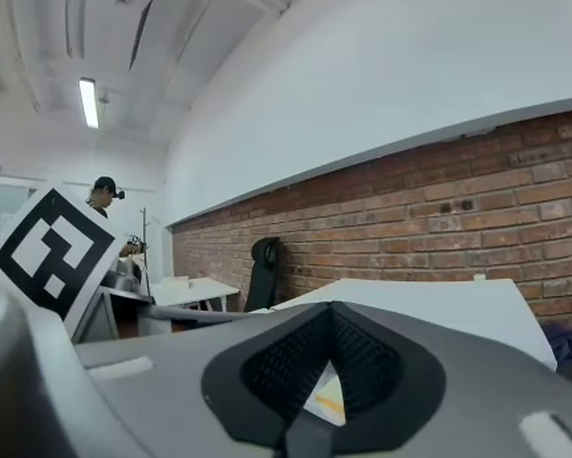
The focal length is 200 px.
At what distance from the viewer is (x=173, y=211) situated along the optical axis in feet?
10.387

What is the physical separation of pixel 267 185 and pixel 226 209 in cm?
87.7

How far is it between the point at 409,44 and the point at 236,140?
1214 mm

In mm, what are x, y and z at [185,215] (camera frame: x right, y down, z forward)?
(-1264, -145, 2481)

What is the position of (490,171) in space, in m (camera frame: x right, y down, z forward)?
(0.616, -0.164, 0.396)

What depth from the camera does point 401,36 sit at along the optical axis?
0.451 m

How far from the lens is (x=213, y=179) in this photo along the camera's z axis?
1.713 meters

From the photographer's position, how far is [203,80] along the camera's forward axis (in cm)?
220.1

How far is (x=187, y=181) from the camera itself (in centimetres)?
243.7

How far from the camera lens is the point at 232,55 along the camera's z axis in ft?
5.466

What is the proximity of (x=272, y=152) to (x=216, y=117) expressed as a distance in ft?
3.743

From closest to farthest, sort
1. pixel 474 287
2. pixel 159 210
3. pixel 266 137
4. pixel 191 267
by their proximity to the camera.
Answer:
pixel 474 287, pixel 266 137, pixel 191 267, pixel 159 210

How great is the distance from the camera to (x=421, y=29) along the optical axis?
390 millimetres

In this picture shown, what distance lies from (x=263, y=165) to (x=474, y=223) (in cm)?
102.0

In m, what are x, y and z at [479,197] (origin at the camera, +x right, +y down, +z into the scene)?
(0.591, -0.086, 0.432)

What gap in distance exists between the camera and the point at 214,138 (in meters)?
1.759

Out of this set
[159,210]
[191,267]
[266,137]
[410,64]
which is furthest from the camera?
[159,210]

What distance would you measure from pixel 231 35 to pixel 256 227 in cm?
196.9

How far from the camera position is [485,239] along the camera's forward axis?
427 mm

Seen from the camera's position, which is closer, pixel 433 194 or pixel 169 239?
pixel 433 194

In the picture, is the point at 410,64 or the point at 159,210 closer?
the point at 410,64

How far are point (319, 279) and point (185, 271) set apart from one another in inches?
112.66

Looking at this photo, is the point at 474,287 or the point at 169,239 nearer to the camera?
the point at 474,287
